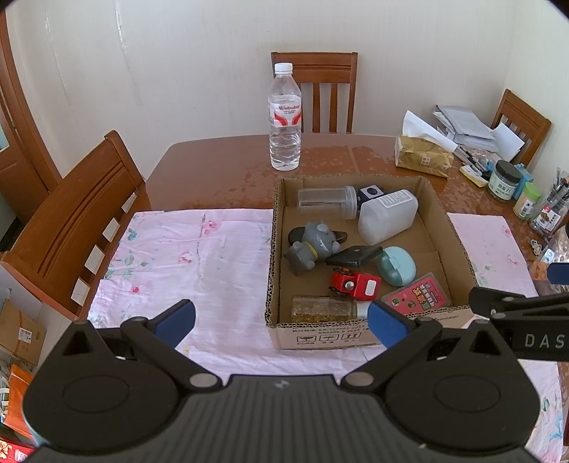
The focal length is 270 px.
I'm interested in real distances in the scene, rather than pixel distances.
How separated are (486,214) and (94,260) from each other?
82.8 cm

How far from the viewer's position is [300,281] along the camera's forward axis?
1.139 ft

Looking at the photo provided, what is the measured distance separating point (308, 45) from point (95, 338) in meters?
1.270

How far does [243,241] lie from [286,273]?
0.098 metres

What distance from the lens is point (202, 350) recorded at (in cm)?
29.8

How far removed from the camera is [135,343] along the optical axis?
72 mm

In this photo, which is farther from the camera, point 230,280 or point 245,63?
point 245,63

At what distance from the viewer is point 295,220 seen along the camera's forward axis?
423 mm

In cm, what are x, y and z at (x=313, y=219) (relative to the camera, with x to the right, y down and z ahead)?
(5.1, -3.1, 41.9)

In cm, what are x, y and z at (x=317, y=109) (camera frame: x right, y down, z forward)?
(17.2, -61.2, 114.2)

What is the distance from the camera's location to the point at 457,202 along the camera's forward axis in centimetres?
46.2

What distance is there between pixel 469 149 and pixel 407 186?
1.349 feet

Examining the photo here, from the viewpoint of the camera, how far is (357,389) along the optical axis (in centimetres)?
5.6

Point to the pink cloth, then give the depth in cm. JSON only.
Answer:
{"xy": [171, 249], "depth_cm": 41.1}

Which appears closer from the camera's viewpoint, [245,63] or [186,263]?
[186,263]

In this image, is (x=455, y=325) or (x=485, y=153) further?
(x=485, y=153)

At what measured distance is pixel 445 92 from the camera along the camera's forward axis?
1040 millimetres

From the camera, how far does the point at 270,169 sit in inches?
21.67
